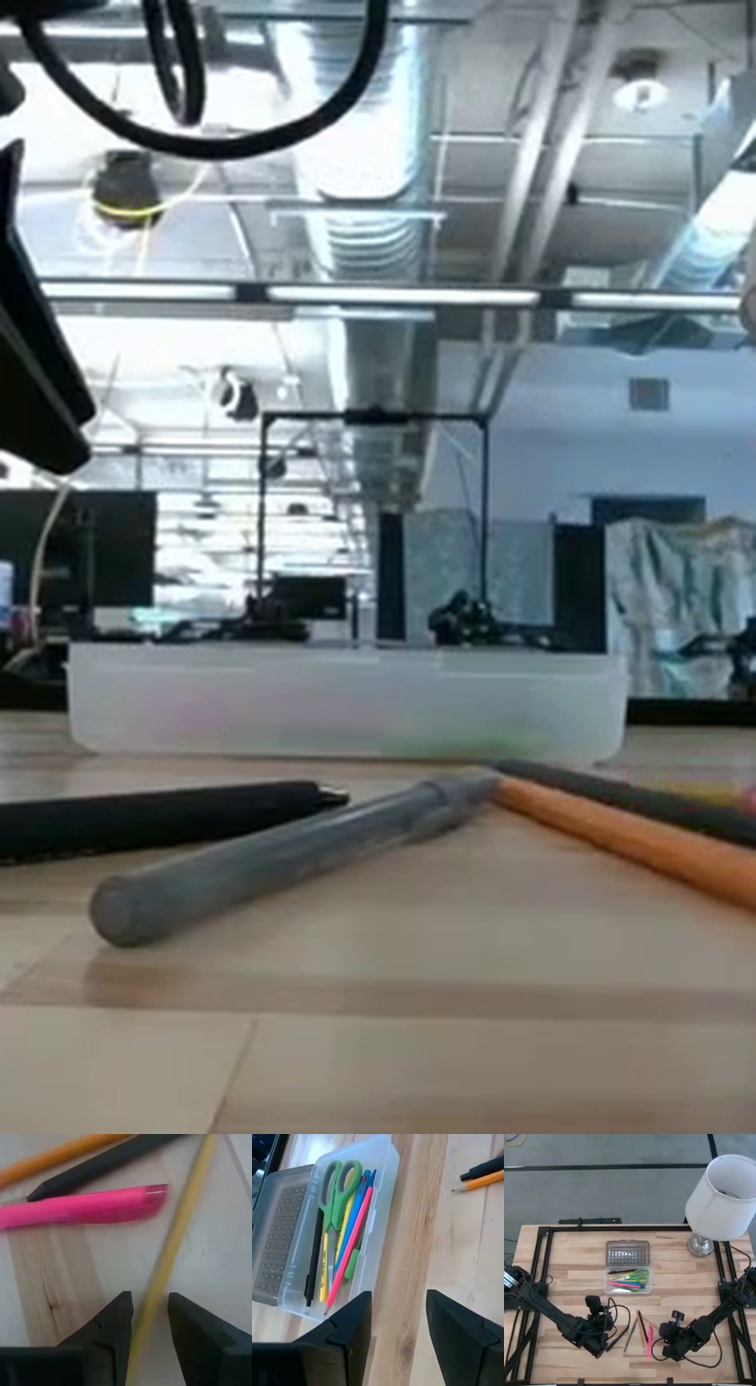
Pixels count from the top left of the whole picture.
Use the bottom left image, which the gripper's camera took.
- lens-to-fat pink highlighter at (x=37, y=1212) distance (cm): 10
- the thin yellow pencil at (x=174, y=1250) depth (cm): 11
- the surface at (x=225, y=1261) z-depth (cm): 11
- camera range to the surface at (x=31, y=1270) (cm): 11
